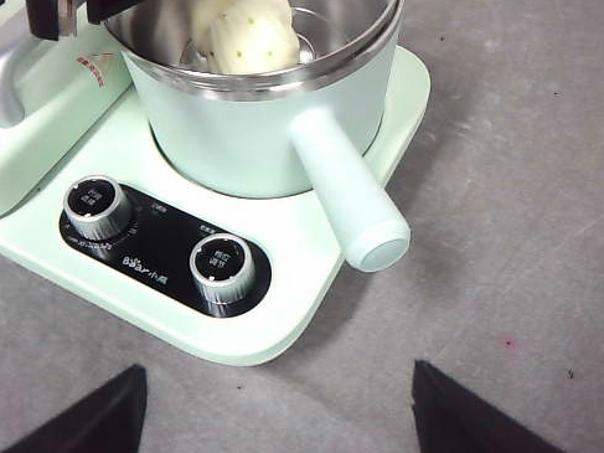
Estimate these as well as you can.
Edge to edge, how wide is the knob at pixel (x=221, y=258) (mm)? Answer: 32
